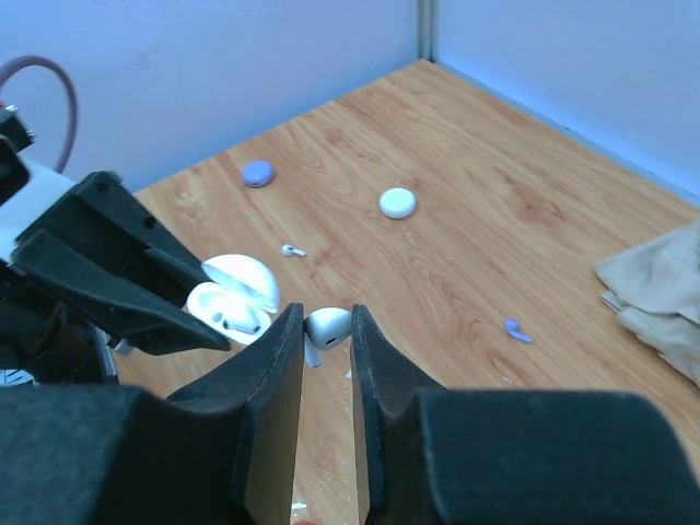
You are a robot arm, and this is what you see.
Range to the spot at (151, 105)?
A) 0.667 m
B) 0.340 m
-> A
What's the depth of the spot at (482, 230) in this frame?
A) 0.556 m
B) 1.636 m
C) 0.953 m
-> A
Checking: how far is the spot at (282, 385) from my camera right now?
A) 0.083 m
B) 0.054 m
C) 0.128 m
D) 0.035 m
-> A
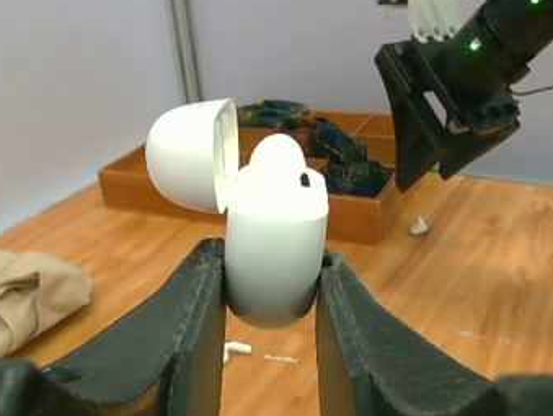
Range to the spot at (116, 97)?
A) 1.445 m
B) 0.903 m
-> B
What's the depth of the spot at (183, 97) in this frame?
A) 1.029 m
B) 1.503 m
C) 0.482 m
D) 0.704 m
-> A
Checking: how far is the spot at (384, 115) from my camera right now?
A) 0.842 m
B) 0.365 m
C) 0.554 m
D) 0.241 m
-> A
